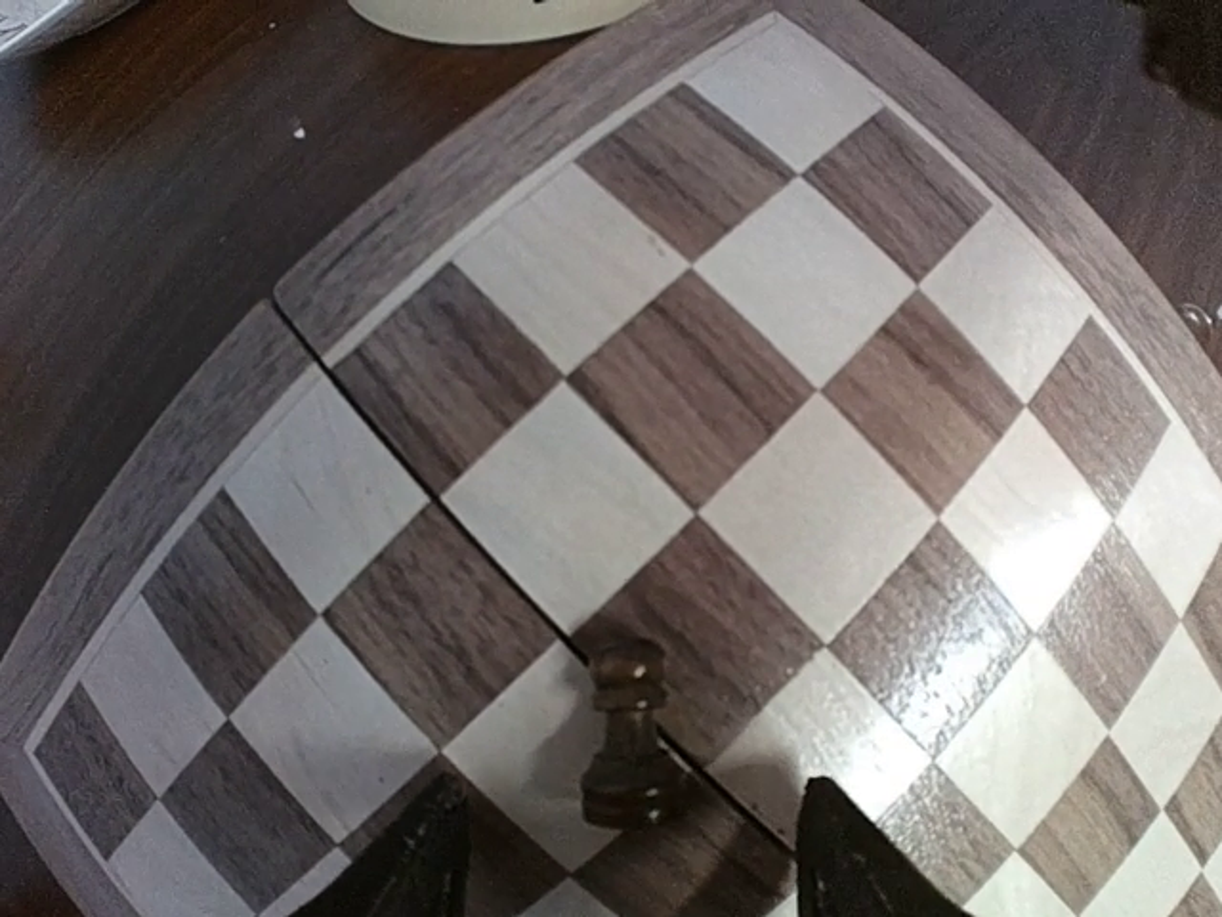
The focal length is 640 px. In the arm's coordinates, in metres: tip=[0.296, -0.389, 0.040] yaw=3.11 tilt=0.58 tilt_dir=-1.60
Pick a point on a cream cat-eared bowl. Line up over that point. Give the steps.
Cream cat-eared bowl: pixel (545, 23)
Spot straight below the gripper: (635, 810)
Error right in the picture ≈ -0.023 m
Error up in the picture ≈ 0.173 m
Picture right, in the arm's axes = (cos(yaw), sin(yaw)) = (cos(3.11), sin(3.11)) = (-1.000, 0.032)
Picture up, in the arm's axes = (-sin(yaw), cos(yaw)) = (-0.032, -1.000)
Move = error right × picture right + error up × picture up = -0.023 × (-1.000, 0.032) + 0.173 × (-0.032, -1.000) = (0.017, -0.174) m
Goal = tip + move = (0.296, -0.389) + (0.017, -0.174) = (0.313, -0.563) m
Distance to move = √(0.017² + (-0.174)²) = 0.175 m
Lined up before the move (within 0.02 m)? 0.175 ≥ 0.02, so no
